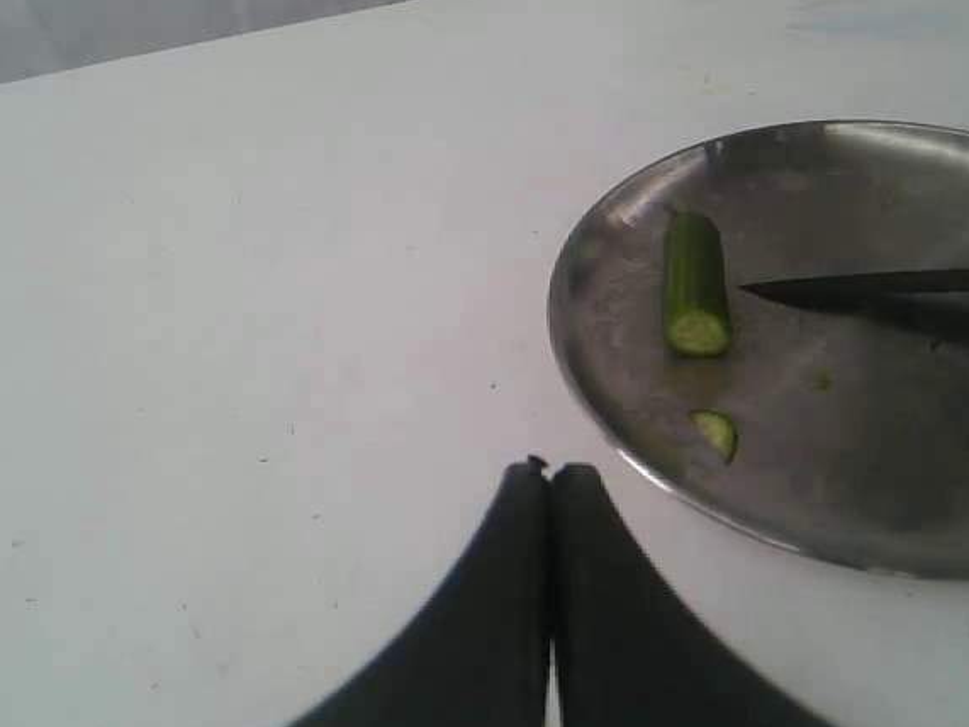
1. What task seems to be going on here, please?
It looks like a green vegetable, possibly a cucumber, is being cut with a knife.
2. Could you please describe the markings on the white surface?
The white surface is dotted with small dark specks.
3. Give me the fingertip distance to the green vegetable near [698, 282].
22.8 cm
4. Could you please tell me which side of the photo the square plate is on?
The plate is round, and it's on the right.
